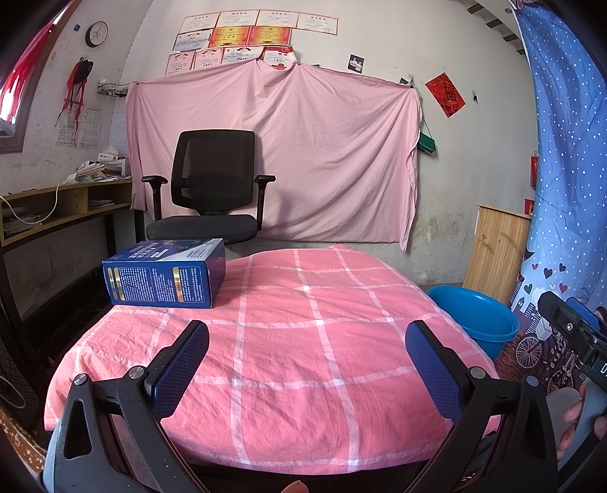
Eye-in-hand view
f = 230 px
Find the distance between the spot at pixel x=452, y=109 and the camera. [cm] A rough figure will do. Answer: It's roughly 130 cm from the lens.
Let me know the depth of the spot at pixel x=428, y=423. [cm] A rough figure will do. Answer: It's about 16 cm away.
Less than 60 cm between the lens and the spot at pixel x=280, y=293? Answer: yes
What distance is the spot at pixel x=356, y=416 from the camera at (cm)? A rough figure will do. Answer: It's 17 cm away.
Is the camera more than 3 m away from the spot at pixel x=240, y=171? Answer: no
